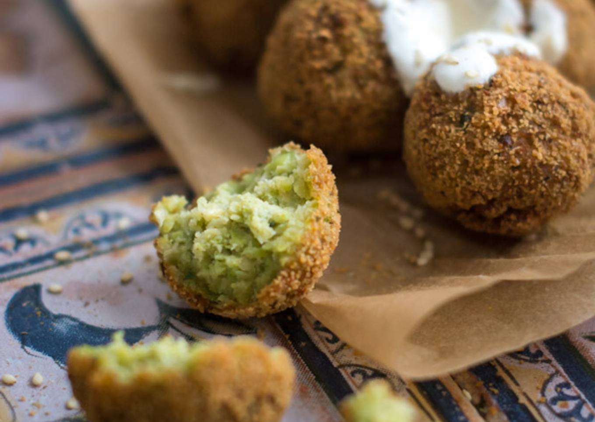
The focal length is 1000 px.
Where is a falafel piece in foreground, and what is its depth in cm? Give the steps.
Pixel: (253, 237)
Endpoints: (169, 285), (335, 187)
Size in the image = sqrt((335 - 169)^2 + (285 - 187)^2) = 193 px
True size: about 3.8 cm
Depth = focal length * true size / size in the image = 1000 * 3.8 / 193 = 19.7 cm
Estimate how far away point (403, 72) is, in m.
0.229
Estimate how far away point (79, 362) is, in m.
0.175
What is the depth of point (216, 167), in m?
0.245
